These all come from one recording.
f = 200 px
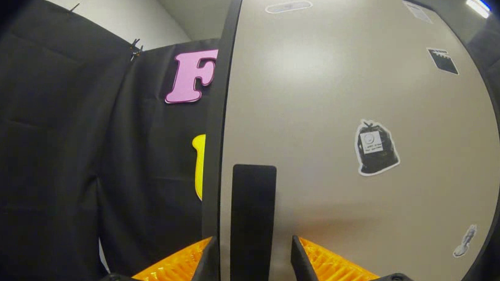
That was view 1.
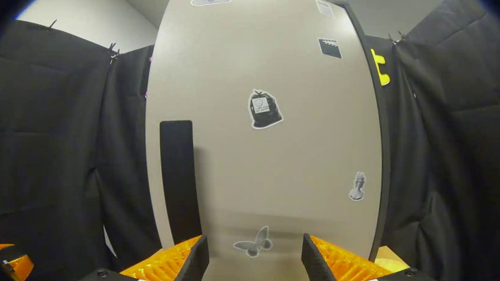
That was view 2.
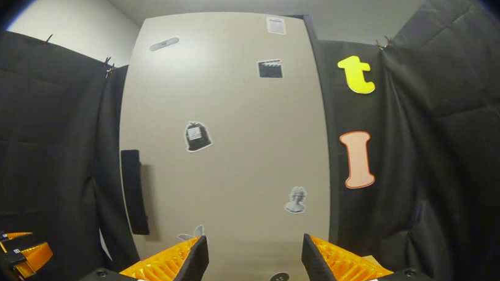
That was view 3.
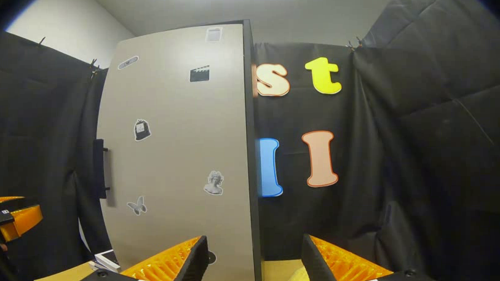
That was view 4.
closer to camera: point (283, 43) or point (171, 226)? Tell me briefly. Point (171, 226) is closest.
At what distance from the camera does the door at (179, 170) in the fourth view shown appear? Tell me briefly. It's about 14.4 inches away.
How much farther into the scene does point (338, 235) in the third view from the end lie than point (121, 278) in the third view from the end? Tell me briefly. Point (338, 235) in the third view from the end is 8.2 inches farther back.
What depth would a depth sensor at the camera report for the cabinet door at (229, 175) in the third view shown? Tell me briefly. 11.8 inches, roughly.
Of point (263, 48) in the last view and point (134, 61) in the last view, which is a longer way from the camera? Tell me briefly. Point (263, 48) in the last view lies farther out.
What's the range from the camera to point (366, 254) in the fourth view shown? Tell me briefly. Maybe 26.8 inches.
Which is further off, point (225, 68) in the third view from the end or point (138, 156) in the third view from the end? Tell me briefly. Point (138, 156) in the third view from the end is the farther one.
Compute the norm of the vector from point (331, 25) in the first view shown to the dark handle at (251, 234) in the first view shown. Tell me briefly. Estimated: 10.6 inches.
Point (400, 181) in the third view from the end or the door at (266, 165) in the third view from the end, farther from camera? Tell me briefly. That's point (400, 181) in the third view from the end.
